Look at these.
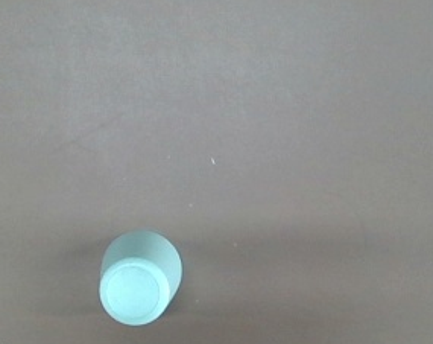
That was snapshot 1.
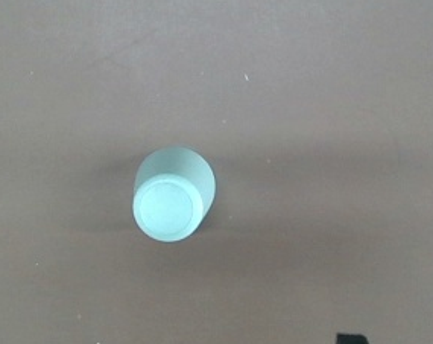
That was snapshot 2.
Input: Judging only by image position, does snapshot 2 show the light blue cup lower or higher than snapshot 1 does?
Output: higher
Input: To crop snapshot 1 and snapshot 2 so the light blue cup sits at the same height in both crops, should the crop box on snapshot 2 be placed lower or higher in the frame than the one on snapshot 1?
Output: higher
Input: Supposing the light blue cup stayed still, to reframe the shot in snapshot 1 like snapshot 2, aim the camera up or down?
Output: down
